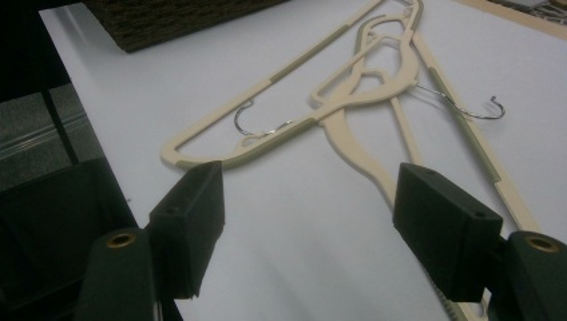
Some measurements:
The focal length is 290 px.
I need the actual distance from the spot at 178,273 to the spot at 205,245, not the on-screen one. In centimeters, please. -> Around 1.3 centimeters, point to point.
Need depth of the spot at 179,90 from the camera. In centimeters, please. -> 30.1 centimeters from the camera.
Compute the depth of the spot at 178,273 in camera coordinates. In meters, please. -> It's roughly 0.071 meters from the lens.
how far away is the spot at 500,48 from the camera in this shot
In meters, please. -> 0.340 meters, roughly.
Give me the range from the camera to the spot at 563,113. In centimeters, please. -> It's 26.8 centimeters away.
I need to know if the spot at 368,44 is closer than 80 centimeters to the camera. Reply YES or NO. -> YES
